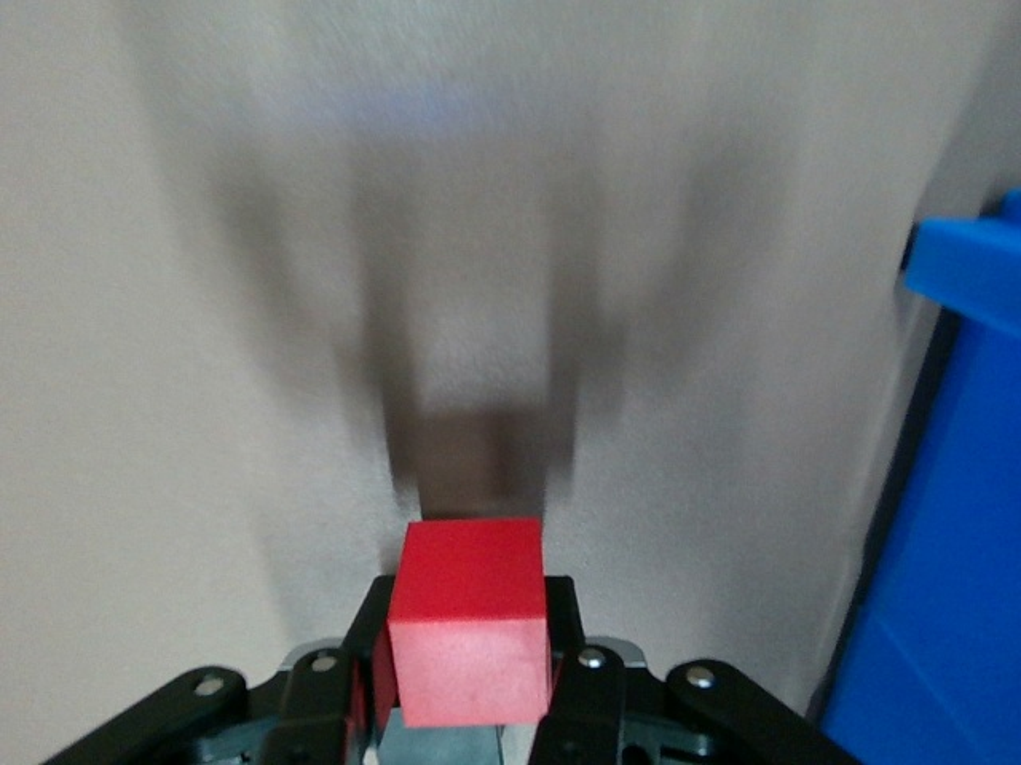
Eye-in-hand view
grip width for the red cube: 34 millimeters
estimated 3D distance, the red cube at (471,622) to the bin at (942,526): 126 millimeters
